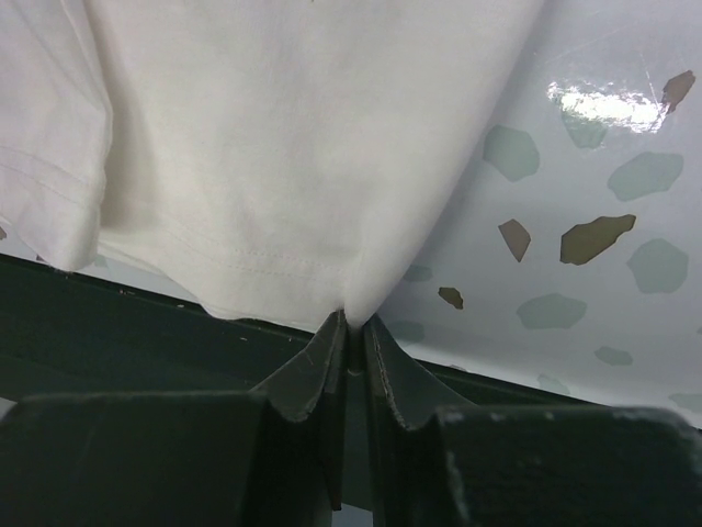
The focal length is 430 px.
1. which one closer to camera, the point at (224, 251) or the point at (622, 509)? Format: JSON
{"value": "point at (622, 509)"}
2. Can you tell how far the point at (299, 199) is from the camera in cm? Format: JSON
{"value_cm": 12.7}
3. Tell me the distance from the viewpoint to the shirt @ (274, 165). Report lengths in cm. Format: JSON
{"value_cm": 12.3}
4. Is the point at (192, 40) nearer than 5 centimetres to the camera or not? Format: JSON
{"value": false}
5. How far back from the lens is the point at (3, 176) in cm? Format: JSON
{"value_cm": 13.7}
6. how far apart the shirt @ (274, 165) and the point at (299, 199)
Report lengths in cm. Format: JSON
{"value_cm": 1.2}
